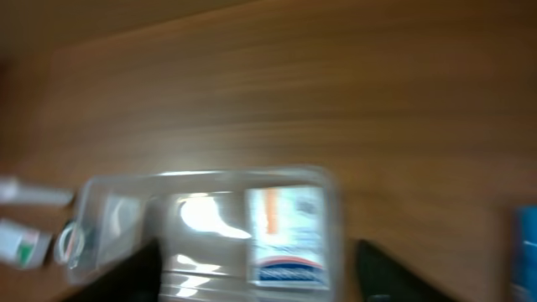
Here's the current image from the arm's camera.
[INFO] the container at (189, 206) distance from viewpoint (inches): 16.0
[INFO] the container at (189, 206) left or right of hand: left
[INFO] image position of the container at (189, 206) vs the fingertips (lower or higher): higher
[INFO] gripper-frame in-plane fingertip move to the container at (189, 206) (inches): 4.6 to the left / 6.9 down
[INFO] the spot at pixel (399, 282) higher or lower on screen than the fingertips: lower
